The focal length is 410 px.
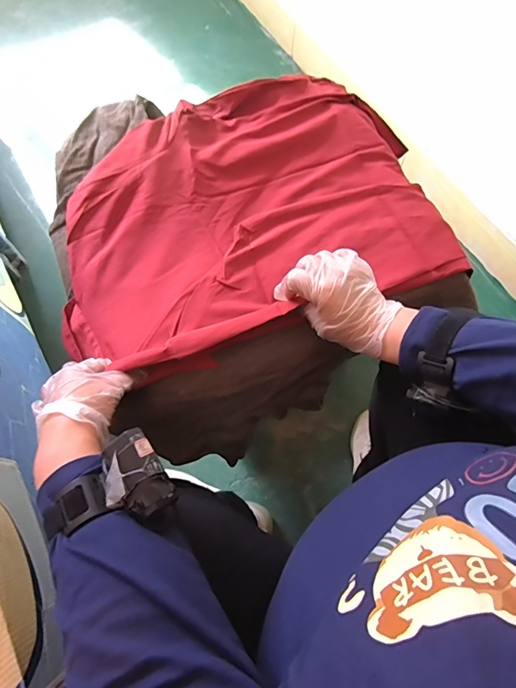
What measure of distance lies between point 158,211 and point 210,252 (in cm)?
9.4

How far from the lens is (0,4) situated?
61.04 inches

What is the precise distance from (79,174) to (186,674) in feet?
2.056

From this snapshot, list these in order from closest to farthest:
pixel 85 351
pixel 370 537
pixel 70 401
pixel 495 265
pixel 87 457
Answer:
pixel 370 537, pixel 87 457, pixel 70 401, pixel 85 351, pixel 495 265

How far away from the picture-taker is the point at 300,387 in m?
0.571

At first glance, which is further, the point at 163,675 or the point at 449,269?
the point at 449,269

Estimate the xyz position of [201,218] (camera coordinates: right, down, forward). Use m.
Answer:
(-0.083, -0.183, 0.595)

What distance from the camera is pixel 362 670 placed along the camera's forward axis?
19.2 cm

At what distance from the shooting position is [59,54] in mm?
1409

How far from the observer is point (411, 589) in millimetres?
214

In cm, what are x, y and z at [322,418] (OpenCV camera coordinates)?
(14.6, 16.8, 92.5)

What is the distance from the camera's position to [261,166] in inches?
25.01

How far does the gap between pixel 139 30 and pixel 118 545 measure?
176.3cm

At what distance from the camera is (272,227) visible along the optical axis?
0.589 metres

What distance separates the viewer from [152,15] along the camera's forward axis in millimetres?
1494

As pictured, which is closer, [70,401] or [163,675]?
[163,675]

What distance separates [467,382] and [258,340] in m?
0.241

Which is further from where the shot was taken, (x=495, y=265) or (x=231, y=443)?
(x=495, y=265)

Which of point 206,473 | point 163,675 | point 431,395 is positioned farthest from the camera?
point 206,473

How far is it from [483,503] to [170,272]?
0.447m

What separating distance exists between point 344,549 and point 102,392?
27.1 centimetres

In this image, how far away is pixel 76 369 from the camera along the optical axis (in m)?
0.443

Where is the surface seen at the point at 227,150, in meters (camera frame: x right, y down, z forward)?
(-0.047, -0.299, 0.628)
